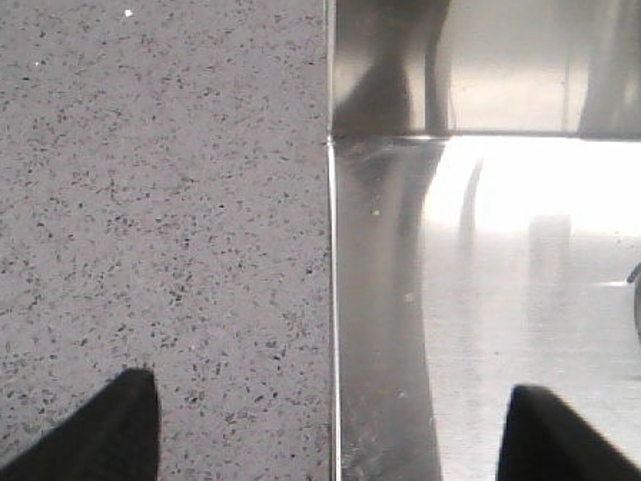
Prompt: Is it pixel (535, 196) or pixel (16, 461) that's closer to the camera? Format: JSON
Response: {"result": "pixel (16, 461)"}

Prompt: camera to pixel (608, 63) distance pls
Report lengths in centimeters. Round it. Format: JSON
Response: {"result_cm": 51}

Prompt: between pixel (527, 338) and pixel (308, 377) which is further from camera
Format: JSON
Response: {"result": "pixel (527, 338)"}

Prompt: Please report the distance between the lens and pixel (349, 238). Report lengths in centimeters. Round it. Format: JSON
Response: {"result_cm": 51}

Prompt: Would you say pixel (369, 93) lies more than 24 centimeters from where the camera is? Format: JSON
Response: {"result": true}

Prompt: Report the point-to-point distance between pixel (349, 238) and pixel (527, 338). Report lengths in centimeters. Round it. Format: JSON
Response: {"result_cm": 14}

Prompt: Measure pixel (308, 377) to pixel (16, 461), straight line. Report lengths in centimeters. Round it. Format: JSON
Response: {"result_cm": 19}

